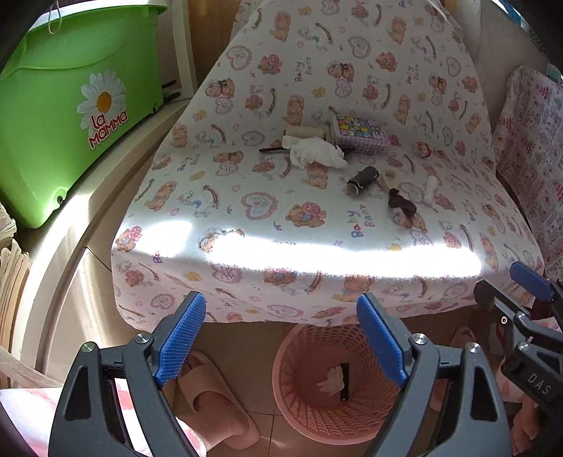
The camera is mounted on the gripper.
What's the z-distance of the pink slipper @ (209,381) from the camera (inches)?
15.0in
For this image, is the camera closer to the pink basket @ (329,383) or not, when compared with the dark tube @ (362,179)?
No
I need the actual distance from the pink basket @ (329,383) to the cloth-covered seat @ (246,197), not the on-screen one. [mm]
468mm
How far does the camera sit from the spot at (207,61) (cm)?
46.6cm
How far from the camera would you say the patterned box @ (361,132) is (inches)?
9.3in
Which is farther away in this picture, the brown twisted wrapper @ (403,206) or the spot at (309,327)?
The spot at (309,327)
